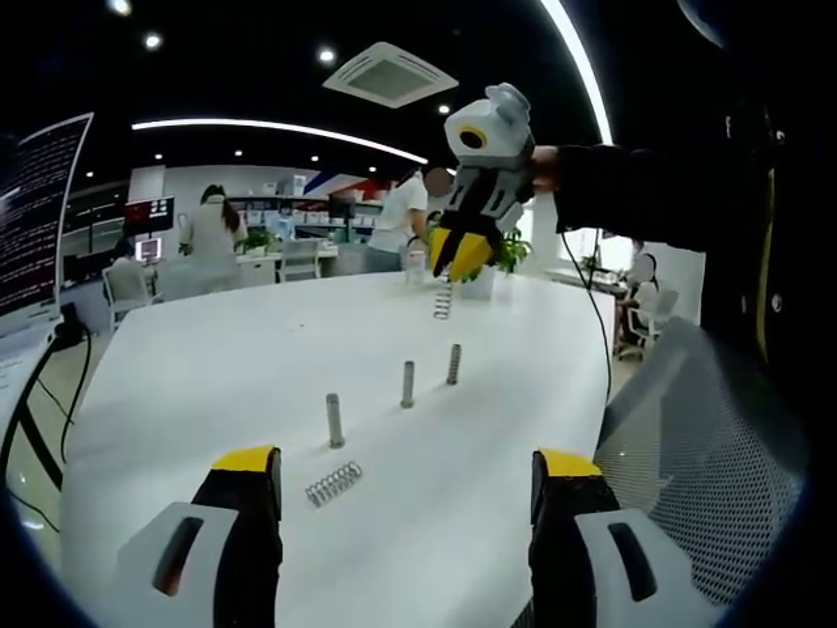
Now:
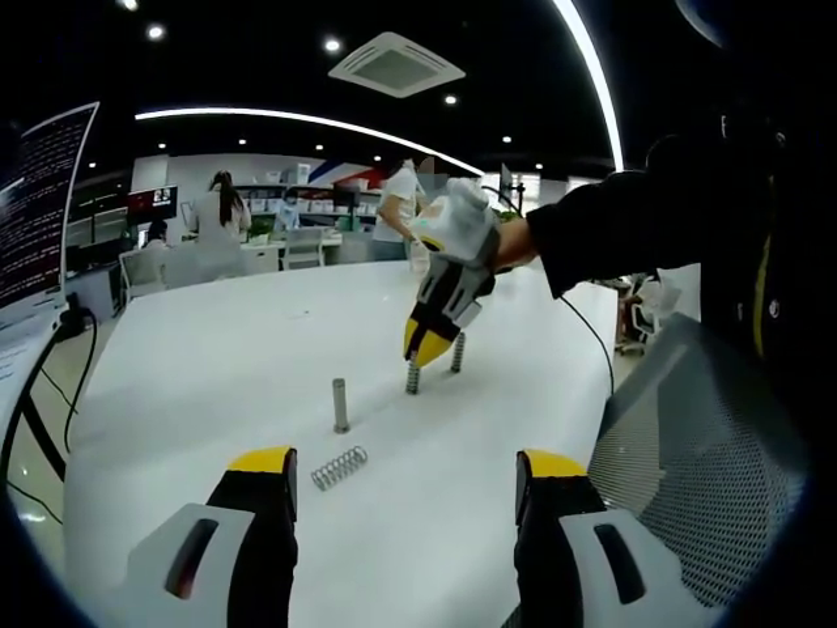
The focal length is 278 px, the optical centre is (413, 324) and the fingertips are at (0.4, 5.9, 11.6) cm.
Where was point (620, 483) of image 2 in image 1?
[621, 489]
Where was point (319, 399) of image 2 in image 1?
[313, 414]
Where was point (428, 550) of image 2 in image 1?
[426, 562]
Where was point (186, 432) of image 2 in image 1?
[180, 444]
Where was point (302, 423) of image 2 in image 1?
[296, 437]
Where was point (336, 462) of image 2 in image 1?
[331, 478]
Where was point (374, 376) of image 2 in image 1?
[370, 390]
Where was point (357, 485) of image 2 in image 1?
[353, 499]
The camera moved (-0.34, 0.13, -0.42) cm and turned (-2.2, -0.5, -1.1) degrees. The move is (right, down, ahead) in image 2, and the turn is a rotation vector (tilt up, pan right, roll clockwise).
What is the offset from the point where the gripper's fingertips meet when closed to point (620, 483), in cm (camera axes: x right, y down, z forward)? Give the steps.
Match in image 1: (621, 489)
Lens distortion: too large to triangulate
Estimated depth ≈ 17.0 cm
Right of the camera ≈ 19.2 cm
Down from the camera ≈ 14.8 cm
Offset = (right, down, depth) - fingertips = (19.2, 14.8, 17.0) - (0.4, 5.9, 11.6) = (18.8, 8.9, 5.4) cm
Between the fingers? no
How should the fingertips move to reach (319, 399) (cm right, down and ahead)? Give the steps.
Match in image 1: (313, 414)
Lens distortion: small
Corrected for the turn = (313, 414) rotated by (2.2, 0.5, 1.1) degrees = (315, 400)
Disparity in x = 315 - 319 = -4 px, too small to triangulate
Estimated depth ≈ 30.5 cm
Right of the camera ≈ -11.0 cm
Down from the camera ≈ 8.9 cm
Offset = (right, down, depth) - fingertips = (-11.0, 8.9, 30.5) - (0.4, 5.9, 11.6) = (-11.4, 3.0, 18.9) cm
Between the fingers? no
